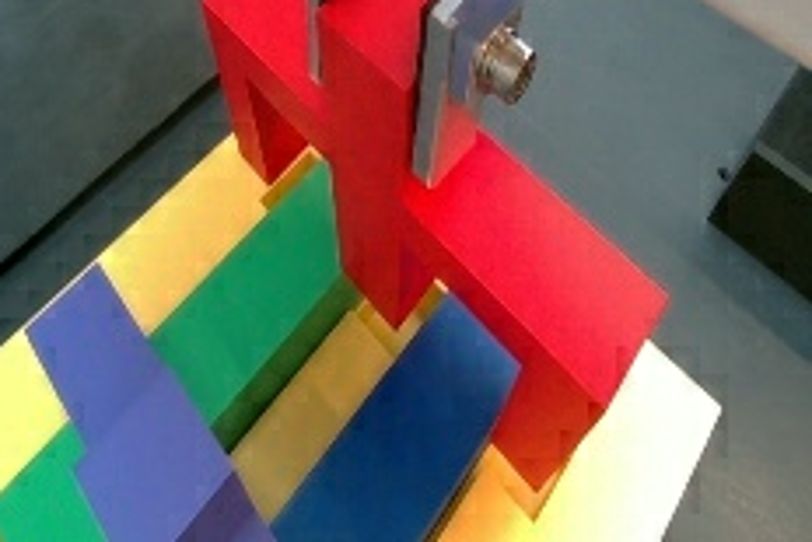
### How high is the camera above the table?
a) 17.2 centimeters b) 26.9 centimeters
b

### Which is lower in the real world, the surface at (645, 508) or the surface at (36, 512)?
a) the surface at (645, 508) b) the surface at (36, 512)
a

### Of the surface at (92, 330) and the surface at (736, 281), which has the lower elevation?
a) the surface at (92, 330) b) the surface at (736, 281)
b

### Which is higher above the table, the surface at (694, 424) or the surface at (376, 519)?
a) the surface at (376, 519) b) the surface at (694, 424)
a

